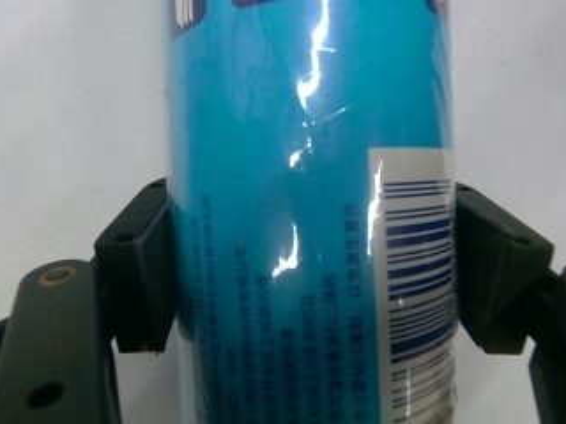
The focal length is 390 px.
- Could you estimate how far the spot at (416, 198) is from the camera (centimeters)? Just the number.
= 7.0
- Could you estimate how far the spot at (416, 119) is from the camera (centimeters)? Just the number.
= 6.9
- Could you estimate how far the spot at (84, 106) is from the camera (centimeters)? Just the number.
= 11.3
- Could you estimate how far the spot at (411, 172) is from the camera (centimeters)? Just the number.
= 6.9
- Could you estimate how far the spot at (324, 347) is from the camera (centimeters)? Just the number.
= 6.7
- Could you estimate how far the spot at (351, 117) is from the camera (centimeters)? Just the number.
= 6.5
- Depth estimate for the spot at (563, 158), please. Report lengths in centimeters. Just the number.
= 12.8
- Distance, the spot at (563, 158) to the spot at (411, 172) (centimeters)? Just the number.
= 9.2
